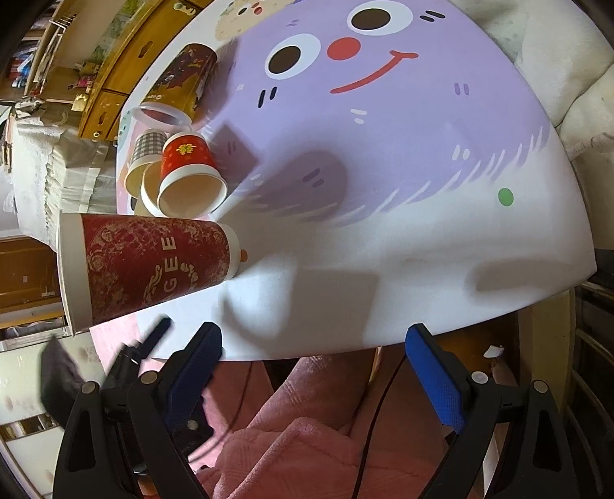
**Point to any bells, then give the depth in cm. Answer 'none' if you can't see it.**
none

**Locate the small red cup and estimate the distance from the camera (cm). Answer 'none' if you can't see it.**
(x=189, y=176), 20.1 centimetres

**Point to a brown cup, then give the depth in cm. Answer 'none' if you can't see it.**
(x=150, y=190), 22.6 centimetres

